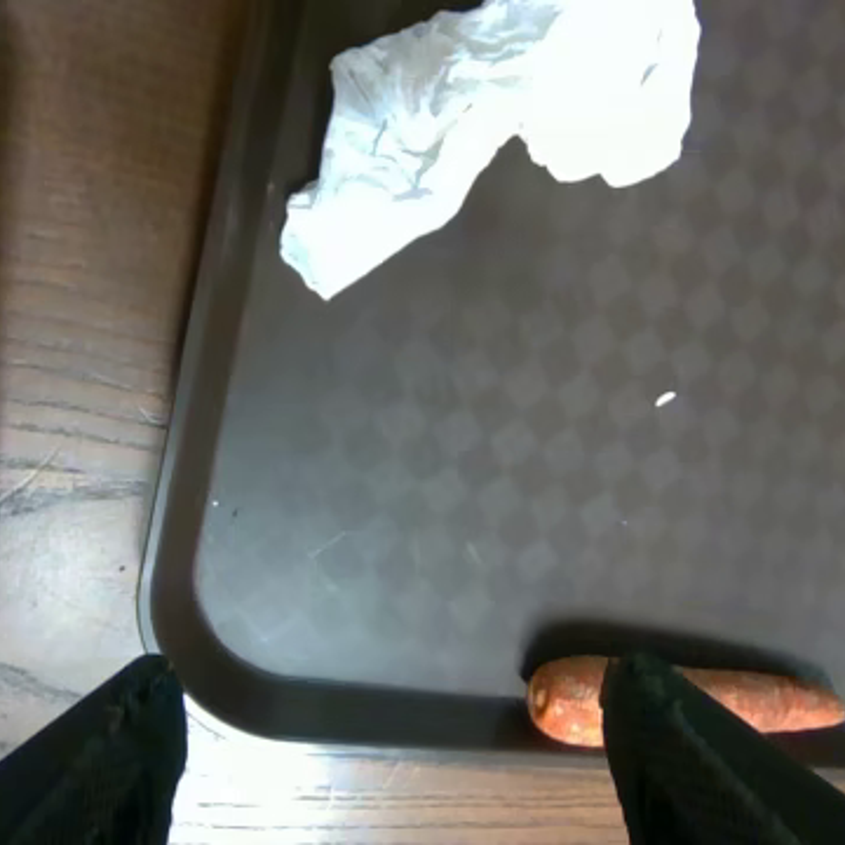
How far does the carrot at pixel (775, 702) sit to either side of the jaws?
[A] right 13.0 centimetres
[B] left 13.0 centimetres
A
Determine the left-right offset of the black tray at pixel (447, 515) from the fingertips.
Right 1.8 centimetres.
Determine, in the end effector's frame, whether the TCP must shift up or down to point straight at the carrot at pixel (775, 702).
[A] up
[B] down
B
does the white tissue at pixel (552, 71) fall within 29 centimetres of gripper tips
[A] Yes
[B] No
A
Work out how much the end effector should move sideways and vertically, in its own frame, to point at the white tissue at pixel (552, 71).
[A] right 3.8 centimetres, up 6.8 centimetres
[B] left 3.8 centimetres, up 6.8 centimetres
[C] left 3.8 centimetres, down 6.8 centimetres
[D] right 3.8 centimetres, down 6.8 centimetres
A
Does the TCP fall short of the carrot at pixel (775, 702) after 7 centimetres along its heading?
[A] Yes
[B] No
A
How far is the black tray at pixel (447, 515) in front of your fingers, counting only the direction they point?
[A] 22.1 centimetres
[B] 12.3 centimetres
B
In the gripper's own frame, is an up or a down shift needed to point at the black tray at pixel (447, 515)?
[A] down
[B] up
A
